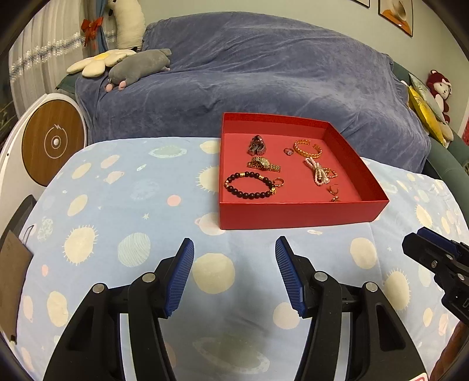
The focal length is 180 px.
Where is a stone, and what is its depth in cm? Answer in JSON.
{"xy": [288, 151], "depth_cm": 32.8}
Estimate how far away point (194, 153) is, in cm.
31.6
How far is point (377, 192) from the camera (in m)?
0.215
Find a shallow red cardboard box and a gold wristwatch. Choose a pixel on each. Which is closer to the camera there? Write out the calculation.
Shallow red cardboard box: pixel (293, 214), depth: about 19.5 cm
Gold wristwatch: pixel (263, 164), depth: about 28.2 cm
Depths: 19.5 < 28.2
Closer to the camera: shallow red cardboard box
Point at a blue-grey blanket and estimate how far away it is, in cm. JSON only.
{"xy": [264, 73], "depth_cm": 83.4}
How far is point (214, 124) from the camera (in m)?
0.758
